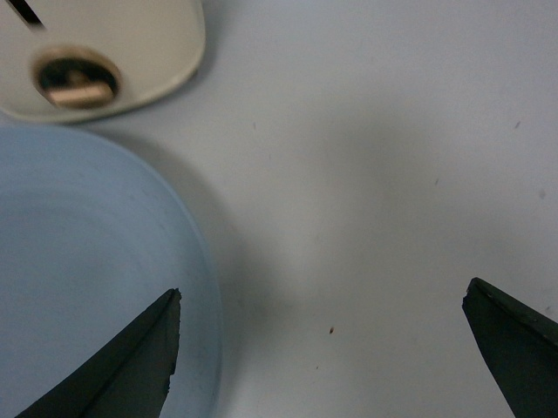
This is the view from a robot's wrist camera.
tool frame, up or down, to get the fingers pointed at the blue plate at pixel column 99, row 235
down
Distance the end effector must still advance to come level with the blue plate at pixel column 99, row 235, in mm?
92 mm
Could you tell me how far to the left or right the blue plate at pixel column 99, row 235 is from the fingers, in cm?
left by 11.3 cm
